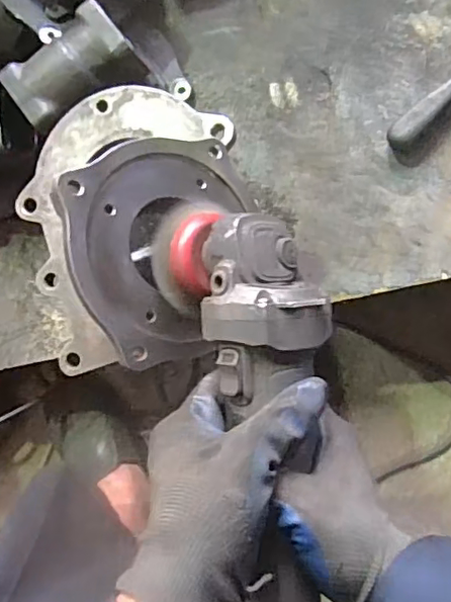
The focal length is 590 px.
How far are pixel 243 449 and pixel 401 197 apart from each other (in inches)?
15.48

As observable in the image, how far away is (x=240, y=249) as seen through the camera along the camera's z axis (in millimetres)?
361

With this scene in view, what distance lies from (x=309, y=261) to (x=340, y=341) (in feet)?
0.512

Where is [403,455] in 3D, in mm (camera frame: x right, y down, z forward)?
(224, 193, 732)

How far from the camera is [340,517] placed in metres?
0.322

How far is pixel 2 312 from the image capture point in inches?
27.73

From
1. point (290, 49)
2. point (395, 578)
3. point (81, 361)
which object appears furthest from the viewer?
point (290, 49)

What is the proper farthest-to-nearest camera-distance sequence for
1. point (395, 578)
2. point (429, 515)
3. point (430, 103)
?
point (429, 515)
point (430, 103)
point (395, 578)

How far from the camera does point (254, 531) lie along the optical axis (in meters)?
0.309

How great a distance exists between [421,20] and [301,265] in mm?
292

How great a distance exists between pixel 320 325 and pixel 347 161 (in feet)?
1.041

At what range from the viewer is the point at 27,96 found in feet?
1.925

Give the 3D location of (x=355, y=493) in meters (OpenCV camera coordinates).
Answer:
(0.076, 0.111, 0.342)

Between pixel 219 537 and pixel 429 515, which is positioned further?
pixel 429 515

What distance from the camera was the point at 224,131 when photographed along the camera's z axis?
0.493 metres

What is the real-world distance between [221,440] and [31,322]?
437mm

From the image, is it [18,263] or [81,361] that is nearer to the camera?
[81,361]

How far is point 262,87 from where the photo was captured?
2.123 ft

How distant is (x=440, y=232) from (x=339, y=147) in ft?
0.458

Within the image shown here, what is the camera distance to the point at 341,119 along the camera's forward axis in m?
0.627

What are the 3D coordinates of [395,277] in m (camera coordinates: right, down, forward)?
(0.176, -0.024, 0.596)

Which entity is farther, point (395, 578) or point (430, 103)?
point (430, 103)

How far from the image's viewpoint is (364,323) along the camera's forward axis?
30.61 inches
